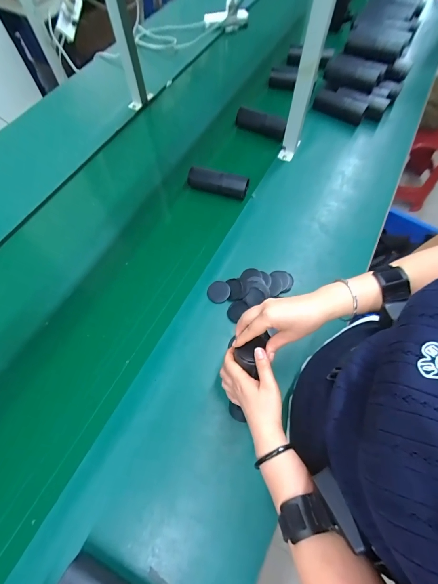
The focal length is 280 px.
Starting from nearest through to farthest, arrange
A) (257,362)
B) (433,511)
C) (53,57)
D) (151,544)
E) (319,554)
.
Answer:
(433,511) → (319,554) → (257,362) → (151,544) → (53,57)

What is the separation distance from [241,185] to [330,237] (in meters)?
0.270

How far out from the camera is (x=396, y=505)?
0.171m

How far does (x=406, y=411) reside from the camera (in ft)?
0.622

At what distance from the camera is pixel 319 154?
85.2 cm

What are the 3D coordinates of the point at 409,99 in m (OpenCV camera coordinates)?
(0.651, -0.658, 0.961)

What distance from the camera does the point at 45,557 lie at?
1.488 ft

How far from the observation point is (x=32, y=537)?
0.471 m

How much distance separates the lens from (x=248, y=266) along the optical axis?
0.659 meters

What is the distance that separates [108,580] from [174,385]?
296 millimetres

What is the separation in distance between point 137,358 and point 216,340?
172mm

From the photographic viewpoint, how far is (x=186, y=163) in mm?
1223

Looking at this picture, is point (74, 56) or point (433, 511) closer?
point (433, 511)

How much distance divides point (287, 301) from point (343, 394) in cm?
14.2

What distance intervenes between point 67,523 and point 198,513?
8.86 inches

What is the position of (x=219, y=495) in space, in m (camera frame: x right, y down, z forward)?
(0.001, 0.350, 0.483)

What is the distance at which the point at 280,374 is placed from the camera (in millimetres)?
667

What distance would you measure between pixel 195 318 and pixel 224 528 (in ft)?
1.237

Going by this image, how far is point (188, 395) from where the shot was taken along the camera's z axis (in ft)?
1.834

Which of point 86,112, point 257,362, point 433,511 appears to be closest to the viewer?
point 433,511

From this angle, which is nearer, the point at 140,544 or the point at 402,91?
the point at 140,544

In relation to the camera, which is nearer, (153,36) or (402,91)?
(402,91)

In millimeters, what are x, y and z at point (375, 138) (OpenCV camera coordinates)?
(511, -502, 919)
